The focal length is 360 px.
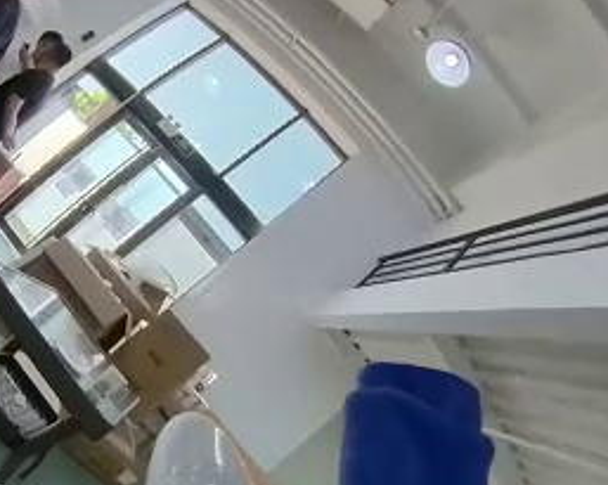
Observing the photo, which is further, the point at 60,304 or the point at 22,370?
the point at 60,304

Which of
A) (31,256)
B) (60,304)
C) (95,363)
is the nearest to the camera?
(95,363)

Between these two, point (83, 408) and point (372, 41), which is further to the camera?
point (372, 41)

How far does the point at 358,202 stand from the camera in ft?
16.944

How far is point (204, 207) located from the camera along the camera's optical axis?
459.9 cm

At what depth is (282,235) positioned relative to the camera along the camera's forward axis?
4.687 m

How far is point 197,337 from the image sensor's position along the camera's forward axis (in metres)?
4.002

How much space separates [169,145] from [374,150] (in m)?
2.846

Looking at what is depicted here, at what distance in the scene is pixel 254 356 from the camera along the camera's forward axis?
4191 millimetres

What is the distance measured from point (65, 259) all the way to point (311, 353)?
3164 millimetres

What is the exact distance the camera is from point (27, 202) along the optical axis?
378.6 centimetres

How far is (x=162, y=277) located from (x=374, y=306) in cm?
200.4

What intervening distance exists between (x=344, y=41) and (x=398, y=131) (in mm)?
1487

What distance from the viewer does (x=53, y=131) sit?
162.49 inches

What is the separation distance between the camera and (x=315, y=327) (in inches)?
179.16

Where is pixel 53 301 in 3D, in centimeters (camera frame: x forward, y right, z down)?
(113.0, -94.6, 19.8)

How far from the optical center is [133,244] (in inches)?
162.97

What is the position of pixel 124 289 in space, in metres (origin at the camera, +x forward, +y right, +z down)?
(2.752, -1.492, 0.366)

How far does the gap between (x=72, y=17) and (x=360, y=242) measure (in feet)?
16.946

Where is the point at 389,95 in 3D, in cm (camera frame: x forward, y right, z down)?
(528.4, 123.6, -201.4)

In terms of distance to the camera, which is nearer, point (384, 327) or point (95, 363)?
point (95, 363)

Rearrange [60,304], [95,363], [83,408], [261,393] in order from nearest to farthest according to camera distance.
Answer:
1. [83,408]
2. [95,363]
3. [60,304]
4. [261,393]

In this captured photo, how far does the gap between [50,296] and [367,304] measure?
2.829 metres
